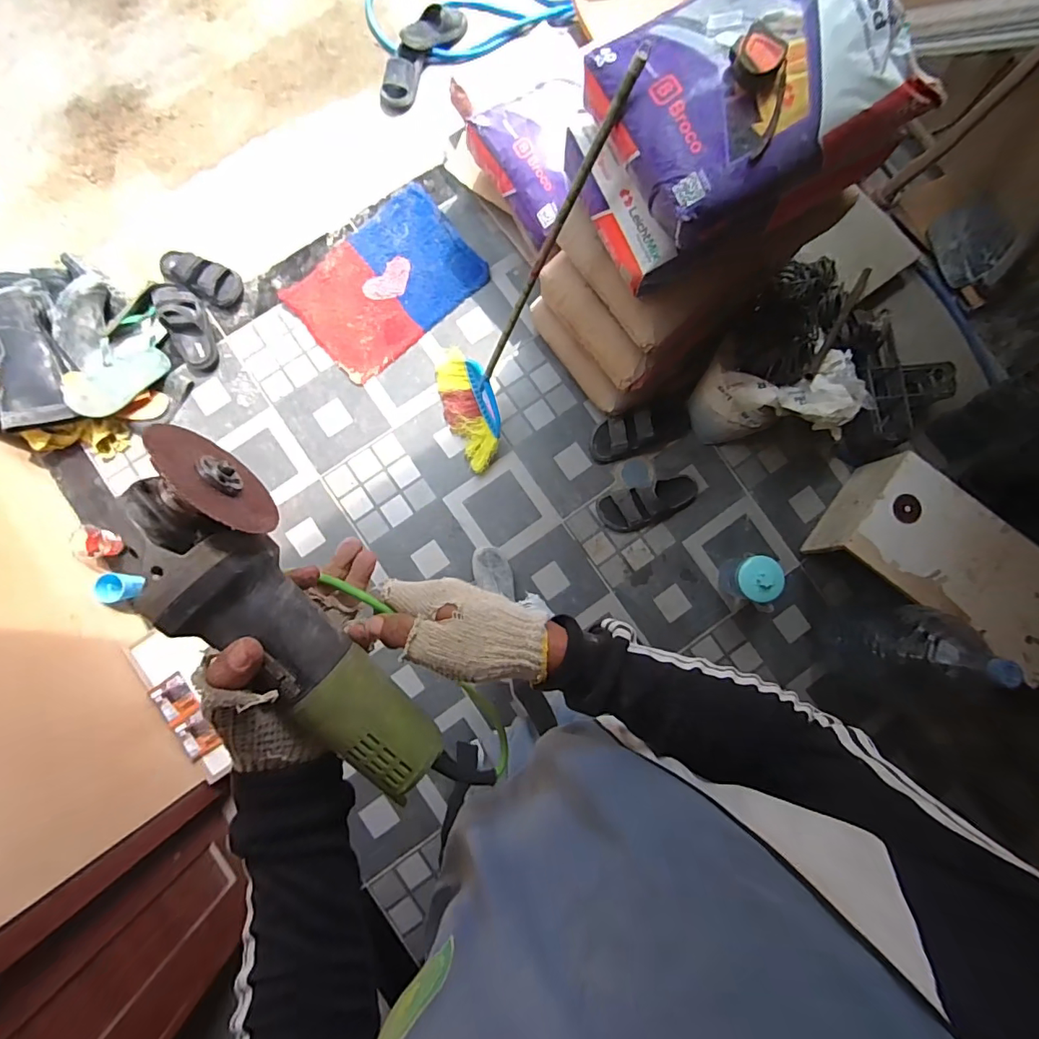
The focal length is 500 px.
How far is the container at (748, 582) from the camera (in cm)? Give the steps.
Endpoints: (718, 582), (786, 582)
True span ≈ 18.6 cm
Span in the image = 786 − 718 = 68 px
Depth = focal length × true span / span in the image = 500 × 18.6 / 68 = 136.8 cm
